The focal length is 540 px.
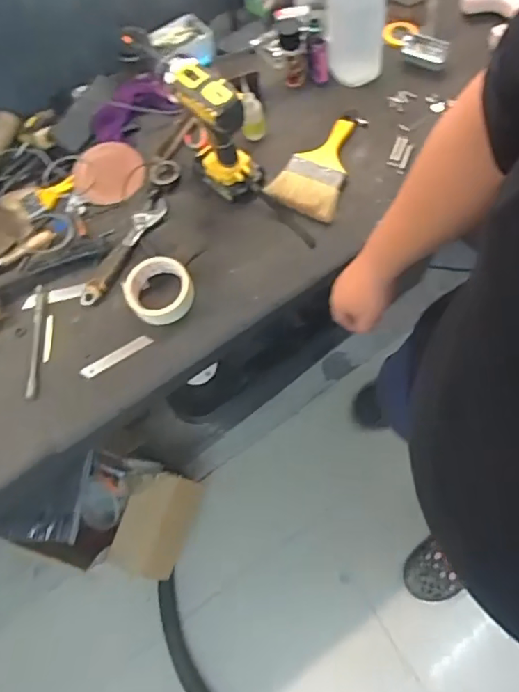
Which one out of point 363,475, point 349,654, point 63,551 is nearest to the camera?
point 63,551

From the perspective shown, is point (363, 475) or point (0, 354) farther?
point (363, 475)

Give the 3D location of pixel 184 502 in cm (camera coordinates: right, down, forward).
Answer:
(-16.2, 34.3, 132.2)

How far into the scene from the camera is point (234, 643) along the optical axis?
4.373 ft

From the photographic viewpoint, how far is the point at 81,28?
0.965 metres

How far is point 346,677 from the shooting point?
1.310 meters

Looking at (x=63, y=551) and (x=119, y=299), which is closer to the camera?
(x=119, y=299)

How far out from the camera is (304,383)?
152.2cm

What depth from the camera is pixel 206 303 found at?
0.817 meters

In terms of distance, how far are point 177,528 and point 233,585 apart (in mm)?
207

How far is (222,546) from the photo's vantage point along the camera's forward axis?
55.30 inches

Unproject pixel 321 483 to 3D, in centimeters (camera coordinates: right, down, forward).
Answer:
(17.6, 34.6, 148.1)

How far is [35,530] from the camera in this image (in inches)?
47.80

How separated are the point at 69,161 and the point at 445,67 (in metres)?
0.685

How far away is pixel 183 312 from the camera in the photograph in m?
0.814

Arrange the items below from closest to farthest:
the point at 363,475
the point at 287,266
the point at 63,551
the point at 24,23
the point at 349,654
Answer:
the point at 287,266 → the point at 24,23 → the point at 63,551 → the point at 349,654 → the point at 363,475

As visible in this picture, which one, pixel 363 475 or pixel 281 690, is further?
pixel 363 475

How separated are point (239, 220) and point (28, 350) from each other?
368 mm

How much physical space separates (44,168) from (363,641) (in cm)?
122.9

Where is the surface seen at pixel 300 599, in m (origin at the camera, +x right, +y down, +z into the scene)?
(0.111, 0.588, 1.381)

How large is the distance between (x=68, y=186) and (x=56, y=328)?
0.252 m

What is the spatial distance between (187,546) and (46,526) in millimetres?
331

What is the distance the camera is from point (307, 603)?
1.378 metres
